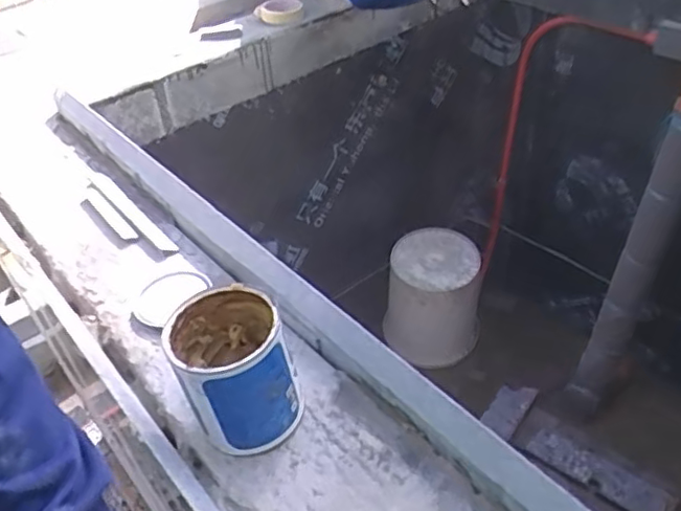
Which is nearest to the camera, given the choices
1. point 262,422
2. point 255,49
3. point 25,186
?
point 262,422

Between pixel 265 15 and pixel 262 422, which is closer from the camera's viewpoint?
pixel 262 422

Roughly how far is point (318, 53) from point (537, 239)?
103.9 centimetres

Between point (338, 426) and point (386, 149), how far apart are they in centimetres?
122.9

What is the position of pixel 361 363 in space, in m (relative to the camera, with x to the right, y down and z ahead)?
(0.021, 0.107, 0.616)

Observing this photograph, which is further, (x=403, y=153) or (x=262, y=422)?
(x=403, y=153)

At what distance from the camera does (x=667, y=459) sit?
1788 millimetres

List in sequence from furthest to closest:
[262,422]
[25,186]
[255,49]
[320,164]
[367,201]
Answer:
1. [367,201]
2. [320,164]
3. [255,49]
4. [25,186]
5. [262,422]

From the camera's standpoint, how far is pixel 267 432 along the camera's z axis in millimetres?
565

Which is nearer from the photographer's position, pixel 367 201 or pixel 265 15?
pixel 265 15

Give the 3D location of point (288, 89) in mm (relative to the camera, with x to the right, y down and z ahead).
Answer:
(-124, -394, 1487)

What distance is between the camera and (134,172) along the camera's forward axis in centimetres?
93.4

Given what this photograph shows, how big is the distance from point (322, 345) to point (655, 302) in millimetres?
1450

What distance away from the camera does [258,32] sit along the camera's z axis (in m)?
1.38

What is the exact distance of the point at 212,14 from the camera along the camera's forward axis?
148.5cm

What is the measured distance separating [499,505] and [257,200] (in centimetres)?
119.0

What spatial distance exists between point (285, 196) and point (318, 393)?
41.65 inches

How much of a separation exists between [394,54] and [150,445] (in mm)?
1350

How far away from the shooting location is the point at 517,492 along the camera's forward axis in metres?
0.49

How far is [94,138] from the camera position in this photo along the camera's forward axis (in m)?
1.03

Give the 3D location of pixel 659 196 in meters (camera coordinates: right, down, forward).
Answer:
(0.795, -0.147, 1.537)

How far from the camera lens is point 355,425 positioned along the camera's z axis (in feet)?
1.93

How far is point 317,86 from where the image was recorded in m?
1.54
